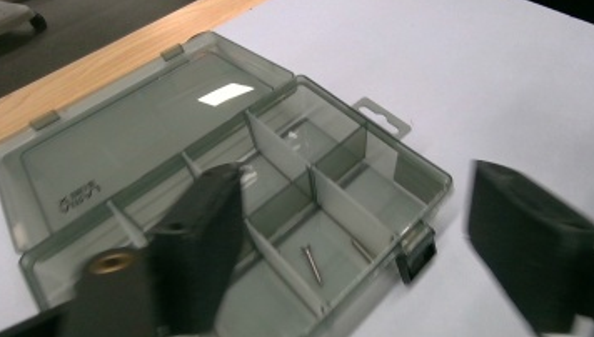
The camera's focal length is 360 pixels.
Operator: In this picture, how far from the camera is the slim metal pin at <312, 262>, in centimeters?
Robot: Approx. 21 cm
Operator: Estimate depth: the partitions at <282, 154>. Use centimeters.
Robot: Approx. 23 cm
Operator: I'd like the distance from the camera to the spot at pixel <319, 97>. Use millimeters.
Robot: Approx. 246 mm
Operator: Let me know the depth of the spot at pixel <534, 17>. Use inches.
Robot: Approx. 13 in
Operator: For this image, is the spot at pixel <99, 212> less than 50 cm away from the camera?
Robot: Yes
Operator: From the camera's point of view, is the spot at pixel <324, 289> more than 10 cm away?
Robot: Yes
